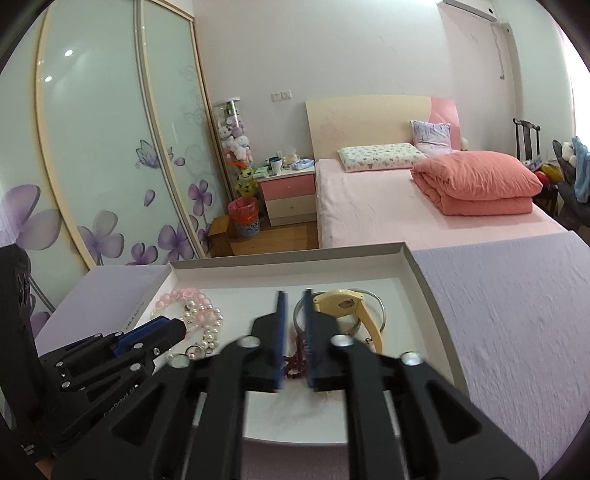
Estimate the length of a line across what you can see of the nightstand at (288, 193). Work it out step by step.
Actual span ≈ 46.0 cm
Endpoints: (285, 169), (293, 223)
Span in the image = √((293 - 285)² + (223 - 169)²) = 55 px
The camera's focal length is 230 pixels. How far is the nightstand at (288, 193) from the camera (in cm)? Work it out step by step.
Distance = focal length × actual span / span in the image = 230 × 46.0 / 55 = 192.4 cm
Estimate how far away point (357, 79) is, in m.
1.582
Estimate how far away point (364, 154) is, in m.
1.580
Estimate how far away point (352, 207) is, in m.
1.106
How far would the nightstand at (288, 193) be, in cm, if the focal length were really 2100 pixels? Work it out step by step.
Distance = focal length × actual span / span in the image = 2100 × 46.0 / 55 = 1756.4 cm
